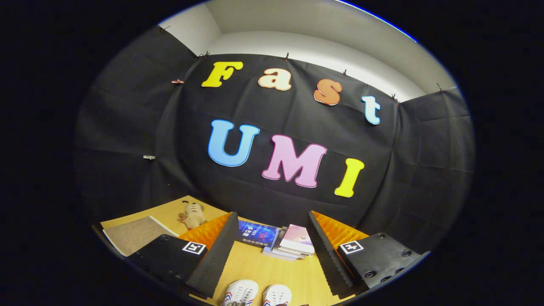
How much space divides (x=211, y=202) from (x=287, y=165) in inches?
25.80

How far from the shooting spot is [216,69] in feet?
2.928

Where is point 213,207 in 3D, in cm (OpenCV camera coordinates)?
(-46.3, 41.6, 90.8)

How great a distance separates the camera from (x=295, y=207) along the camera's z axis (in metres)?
0.851

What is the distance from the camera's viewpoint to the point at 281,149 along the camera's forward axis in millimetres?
855

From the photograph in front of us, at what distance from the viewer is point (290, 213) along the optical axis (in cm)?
85.2

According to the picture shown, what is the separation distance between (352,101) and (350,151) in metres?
0.433

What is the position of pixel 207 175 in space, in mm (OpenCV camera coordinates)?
(-482, 140, 892)

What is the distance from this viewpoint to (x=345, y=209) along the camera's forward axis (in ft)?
2.744

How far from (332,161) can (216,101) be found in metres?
0.955

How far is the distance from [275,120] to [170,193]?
1121mm

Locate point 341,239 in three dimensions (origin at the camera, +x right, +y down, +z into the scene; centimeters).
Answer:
(5.0, 7.2, 8.1)

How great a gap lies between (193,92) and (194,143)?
0.527 m

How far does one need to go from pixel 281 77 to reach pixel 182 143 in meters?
0.957

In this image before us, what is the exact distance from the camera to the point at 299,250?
0.452 m

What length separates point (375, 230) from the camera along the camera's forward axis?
30.24 inches

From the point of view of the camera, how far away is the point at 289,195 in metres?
0.853

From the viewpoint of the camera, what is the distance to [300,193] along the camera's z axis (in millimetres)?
850
